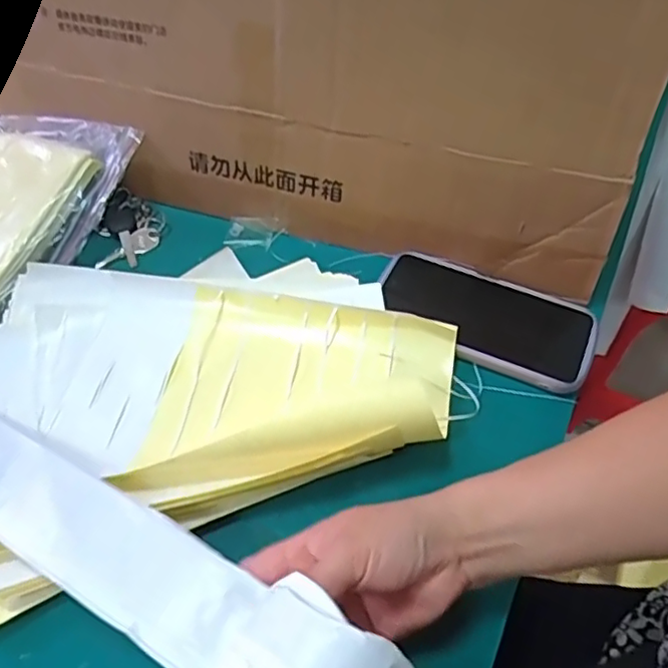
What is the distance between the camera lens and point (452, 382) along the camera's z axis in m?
0.45

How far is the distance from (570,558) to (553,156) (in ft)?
0.91

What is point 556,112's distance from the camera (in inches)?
16.52

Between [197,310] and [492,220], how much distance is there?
0.24 m

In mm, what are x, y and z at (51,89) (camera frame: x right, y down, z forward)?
(-263, -228, 570)

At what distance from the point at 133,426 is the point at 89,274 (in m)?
0.14

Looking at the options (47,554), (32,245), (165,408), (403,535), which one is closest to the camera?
(403,535)

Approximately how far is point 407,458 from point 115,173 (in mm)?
362

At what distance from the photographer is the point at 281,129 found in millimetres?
507

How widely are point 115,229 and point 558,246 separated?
389 millimetres

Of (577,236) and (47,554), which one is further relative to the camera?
(577,236)

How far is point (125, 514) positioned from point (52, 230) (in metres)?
0.28

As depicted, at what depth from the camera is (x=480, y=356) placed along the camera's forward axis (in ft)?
1.50

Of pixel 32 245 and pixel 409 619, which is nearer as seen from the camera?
pixel 409 619

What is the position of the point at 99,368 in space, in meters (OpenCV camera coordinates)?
(-0.177, 0.026, 0.463)

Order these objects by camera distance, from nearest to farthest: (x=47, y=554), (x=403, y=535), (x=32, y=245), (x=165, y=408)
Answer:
(x=403, y=535), (x=47, y=554), (x=165, y=408), (x=32, y=245)

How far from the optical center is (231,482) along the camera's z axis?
382 millimetres

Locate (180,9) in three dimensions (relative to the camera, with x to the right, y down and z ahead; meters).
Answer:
(-0.123, -0.259, 0.488)

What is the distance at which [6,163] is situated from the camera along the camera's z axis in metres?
0.56

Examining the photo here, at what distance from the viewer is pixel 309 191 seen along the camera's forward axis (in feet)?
1.74

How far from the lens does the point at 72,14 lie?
52.4cm

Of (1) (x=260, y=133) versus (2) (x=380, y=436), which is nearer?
(2) (x=380, y=436)

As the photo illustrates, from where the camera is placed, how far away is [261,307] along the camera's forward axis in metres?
0.48
